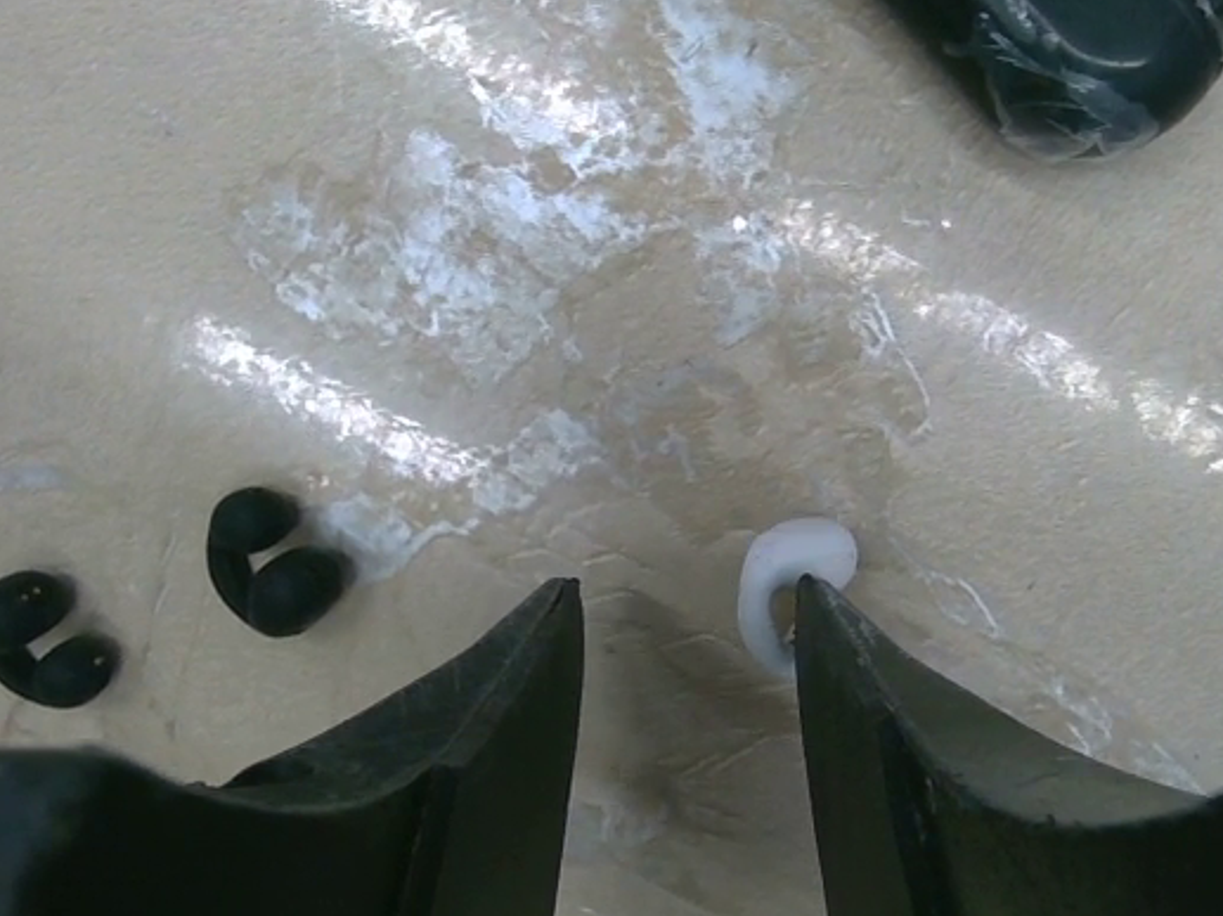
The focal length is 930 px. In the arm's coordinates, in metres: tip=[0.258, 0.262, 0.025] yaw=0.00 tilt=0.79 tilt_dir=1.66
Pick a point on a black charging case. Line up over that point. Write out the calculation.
Black charging case: pixel (1089, 13)
Going straight down, the gripper lands at: (695, 583)
Offset right in the image ~ 0.056 m
Offset up in the image ~ 0.084 m
Image right, in the arm's axes = (cos(yaw), sin(yaw)) = (cos(0.00), sin(0.00)) = (1.000, 0.000)
Image up, in the arm's axes = (-sin(yaw), cos(yaw)) = (0.000, 1.000)
Move = offset right * image right + offset up * image up = 0.056 * (1.000, 0.000) + 0.084 * (0.000, 1.000) = (0.056, 0.084) m
New position = tip + move = (0.258, 0.262) + (0.056, 0.084) = (0.314, 0.346) m
Length of the move = sqrt(0.056**2 + 0.084**2) = 0.101 m
Lined up already (within 0.02 m)? 0.101 >= 0.02, so no
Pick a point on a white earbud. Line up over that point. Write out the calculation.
White earbud: pixel (810, 545)
Going straight down, the gripper lands at: (695, 583)
Offset right in the image ~ 0.020 m
Offset up in the image ~ 0.008 m
Image right, in the arm's axes = (cos(yaw), sin(yaw)) = (cos(0.00), sin(0.00)) = (1.000, 0.000)
Image up, in the arm's axes = (-sin(yaw), cos(yaw)) = (0.000, 1.000)
Move = offset right * image right + offset up * image up = 0.020 * (1.000, 0.000) + 0.008 * (0.000, 1.000) = (0.020, 0.008) m
New position = tip + move = (0.258, 0.262) + (0.020, 0.008) = (0.278, 0.270) m
Length of the move = sqrt(0.020**2 + 0.008**2) = 0.022 m
Lined up already (within 0.02 m)? 0.022 >= 0.02, so no
